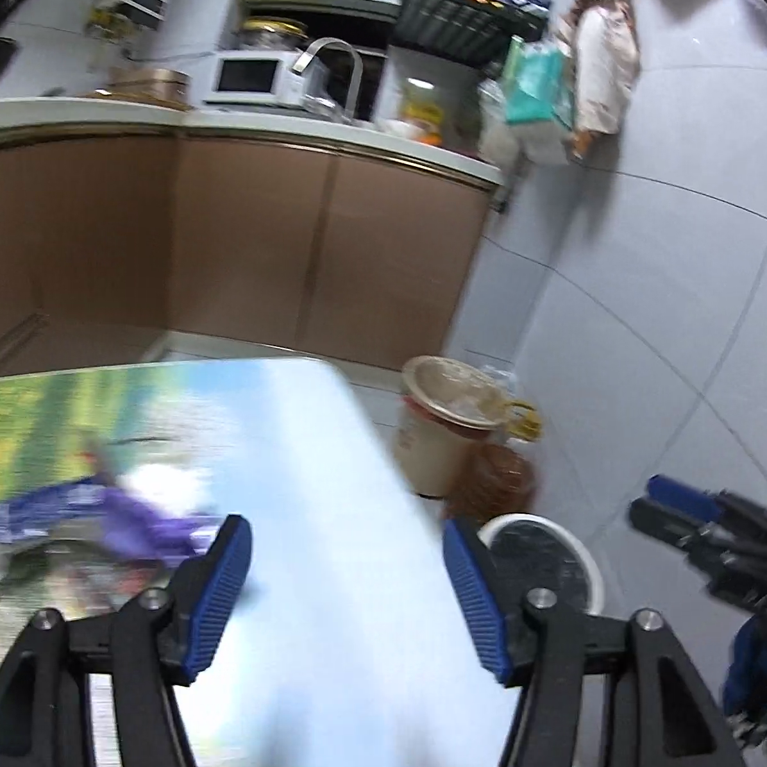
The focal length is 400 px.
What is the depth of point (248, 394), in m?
0.411
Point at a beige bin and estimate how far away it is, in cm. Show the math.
Position in the image: (476, 401)
Opposite edges: (443, 496), (458, 361)
Span in pixels = √((458 - 443)² + (496 - 361)²) = 136 px
Actual span ≈ 34.9 cm
Distance = focal length · actual span / span in pixels = 400 · 34.9 / 136 = 102.6 cm
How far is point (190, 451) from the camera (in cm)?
33.1
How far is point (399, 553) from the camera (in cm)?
29.5
